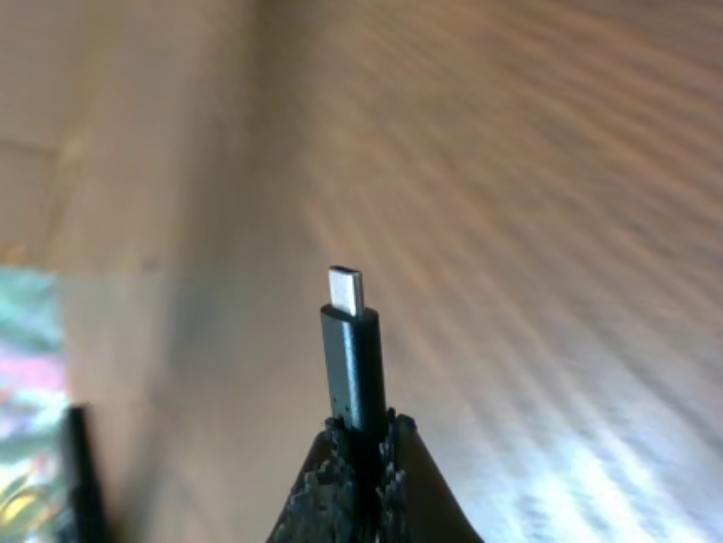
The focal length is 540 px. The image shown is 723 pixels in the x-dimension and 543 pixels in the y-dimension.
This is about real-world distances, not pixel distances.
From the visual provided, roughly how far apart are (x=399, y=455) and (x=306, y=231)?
0.634ft

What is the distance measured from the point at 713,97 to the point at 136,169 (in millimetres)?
475

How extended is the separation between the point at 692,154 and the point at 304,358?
18.0cm

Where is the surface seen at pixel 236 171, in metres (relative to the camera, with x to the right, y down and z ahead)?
(-0.077, -0.062, 0.333)

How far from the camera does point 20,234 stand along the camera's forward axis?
2.650ft

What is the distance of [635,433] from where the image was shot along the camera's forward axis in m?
0.139

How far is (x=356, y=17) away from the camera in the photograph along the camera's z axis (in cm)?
24.9

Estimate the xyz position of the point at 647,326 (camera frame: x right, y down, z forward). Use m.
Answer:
(0.073, 0.014, 0.140)

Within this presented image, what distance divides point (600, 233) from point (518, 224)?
0.089 ft

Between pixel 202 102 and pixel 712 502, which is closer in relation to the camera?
pixel 712 502

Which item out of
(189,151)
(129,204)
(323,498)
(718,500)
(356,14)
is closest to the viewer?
(323,498)

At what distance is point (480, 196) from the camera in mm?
185

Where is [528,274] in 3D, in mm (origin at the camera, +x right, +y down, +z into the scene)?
(51, 1, 168)

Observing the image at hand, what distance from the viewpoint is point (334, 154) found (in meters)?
0.254

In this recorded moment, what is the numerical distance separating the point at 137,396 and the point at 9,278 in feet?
1.869

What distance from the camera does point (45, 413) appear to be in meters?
1.062

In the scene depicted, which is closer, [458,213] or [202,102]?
[458,213]

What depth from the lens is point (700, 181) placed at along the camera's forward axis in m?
0.133

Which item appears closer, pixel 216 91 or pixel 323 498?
pixel 323 498

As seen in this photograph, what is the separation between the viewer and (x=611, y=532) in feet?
0.463

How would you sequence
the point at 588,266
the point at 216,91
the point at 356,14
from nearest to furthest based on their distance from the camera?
the point at 588,266 < the point at 356,14 < the point at 216,91

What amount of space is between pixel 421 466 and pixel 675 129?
0.113 meters

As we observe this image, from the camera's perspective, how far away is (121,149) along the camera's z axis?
1.795 ft
